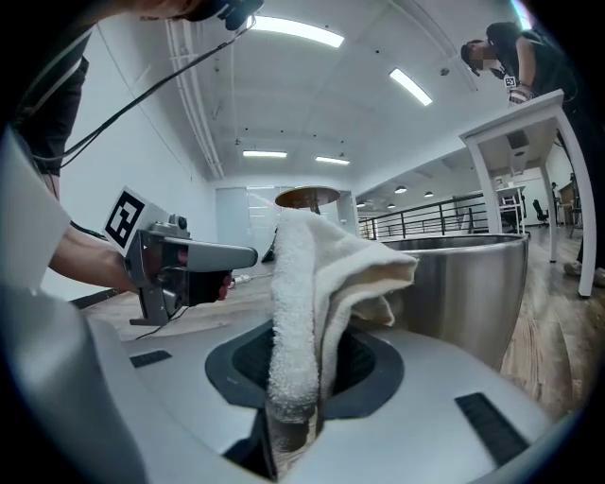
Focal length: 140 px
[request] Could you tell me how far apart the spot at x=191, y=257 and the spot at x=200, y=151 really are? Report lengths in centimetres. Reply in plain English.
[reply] Measured point to point, the spot at x=191, y=257 and the spot at x=200, y=151 are 494.6 cm apart.
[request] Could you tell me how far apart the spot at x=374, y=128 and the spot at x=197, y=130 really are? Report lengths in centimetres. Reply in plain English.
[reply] Measured point to point, the spot at x=374, y=128 and the spot at x=197, y=130 are 477.9 cm apart.
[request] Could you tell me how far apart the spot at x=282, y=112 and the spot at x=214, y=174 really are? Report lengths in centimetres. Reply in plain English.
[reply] Measured point to point, the spot at x=282, y=112 and the spot at x=214, y=174 are 270.6 cm apart.
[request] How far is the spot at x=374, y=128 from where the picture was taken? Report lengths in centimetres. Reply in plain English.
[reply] The camera is separated from the spot at x=374, y=128 by 347.1 cm.
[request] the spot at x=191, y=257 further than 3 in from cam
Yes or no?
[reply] yes
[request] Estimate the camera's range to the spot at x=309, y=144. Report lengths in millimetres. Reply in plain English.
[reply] Relative to the camera, the spot at x=309, y=144 sits at a depth of 4145 mm.
